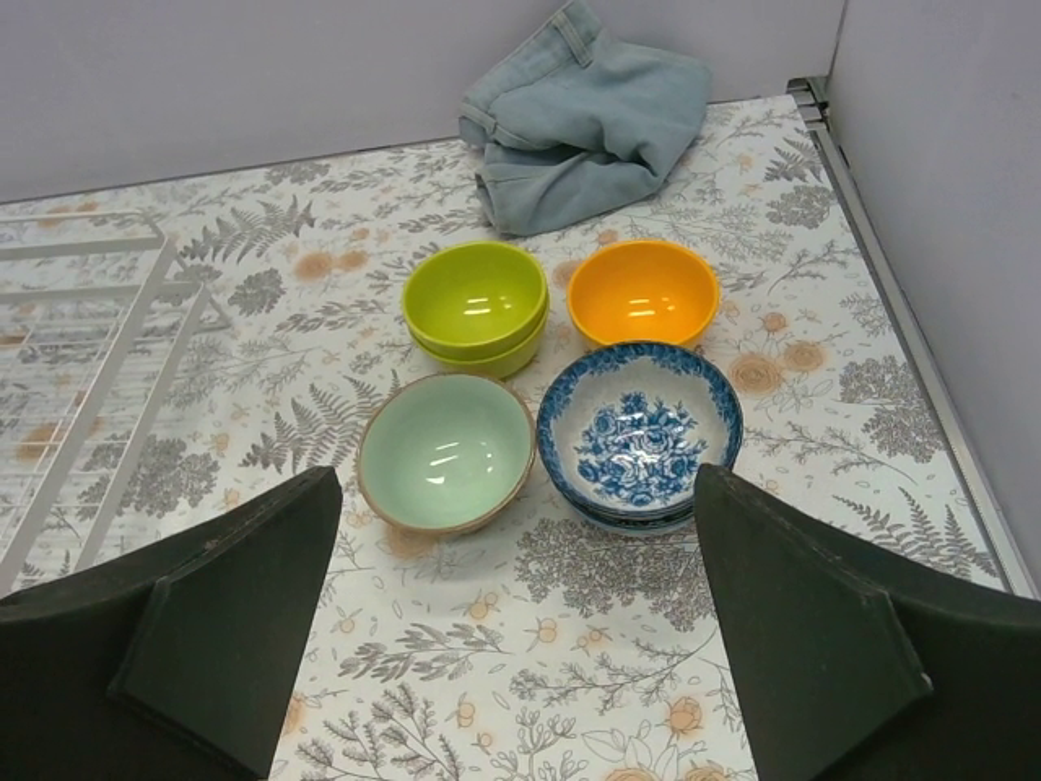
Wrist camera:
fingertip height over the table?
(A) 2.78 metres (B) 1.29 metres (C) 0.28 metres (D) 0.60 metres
C
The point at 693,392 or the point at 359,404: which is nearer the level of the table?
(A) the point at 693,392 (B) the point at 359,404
B
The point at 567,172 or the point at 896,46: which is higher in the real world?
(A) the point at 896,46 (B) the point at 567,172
A
